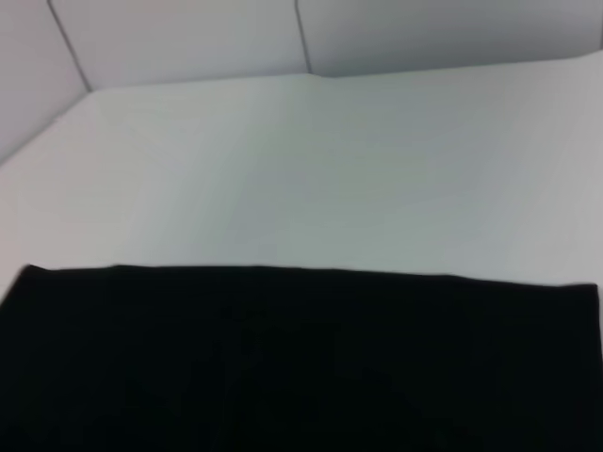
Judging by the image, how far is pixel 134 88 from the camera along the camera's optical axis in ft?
3.06

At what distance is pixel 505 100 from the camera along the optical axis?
665 mm

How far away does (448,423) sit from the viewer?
356 millimetres

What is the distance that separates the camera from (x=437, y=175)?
573 millimetres

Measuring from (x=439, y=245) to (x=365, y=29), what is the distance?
417 millimetres

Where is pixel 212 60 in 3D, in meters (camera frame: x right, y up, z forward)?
(-0.144, 0.255, 0.874)

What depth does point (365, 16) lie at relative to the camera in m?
0.78

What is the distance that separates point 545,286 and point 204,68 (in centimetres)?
63.7

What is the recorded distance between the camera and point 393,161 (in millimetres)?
610

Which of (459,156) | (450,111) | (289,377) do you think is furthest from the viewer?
(450,111)

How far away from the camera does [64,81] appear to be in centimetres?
90.8

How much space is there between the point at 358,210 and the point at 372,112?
0.665 feet

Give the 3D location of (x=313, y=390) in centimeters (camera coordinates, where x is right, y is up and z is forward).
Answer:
(0.4, -11.2, 39.5)

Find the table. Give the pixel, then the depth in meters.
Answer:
(330, 169), 0.622 meters

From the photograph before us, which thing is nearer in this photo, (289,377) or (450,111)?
(289,377)

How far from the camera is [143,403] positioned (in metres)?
0.42

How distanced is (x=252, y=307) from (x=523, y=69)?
47.7 centimetres

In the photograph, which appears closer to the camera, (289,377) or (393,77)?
(289,377)
